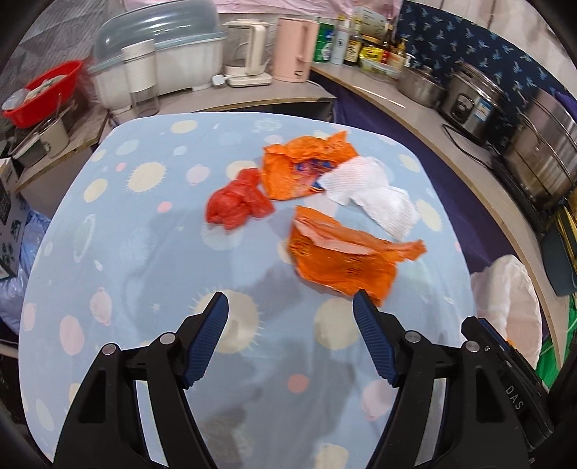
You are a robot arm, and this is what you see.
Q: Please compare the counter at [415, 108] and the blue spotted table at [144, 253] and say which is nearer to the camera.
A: the blue spotted table
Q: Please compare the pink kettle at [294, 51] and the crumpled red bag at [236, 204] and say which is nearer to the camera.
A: the crumpled red bag
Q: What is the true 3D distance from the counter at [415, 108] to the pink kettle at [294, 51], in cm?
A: 43.6 cm
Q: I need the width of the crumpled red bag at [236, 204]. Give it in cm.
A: 6.5 cm
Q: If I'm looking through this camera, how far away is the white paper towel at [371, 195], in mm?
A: 271 mm
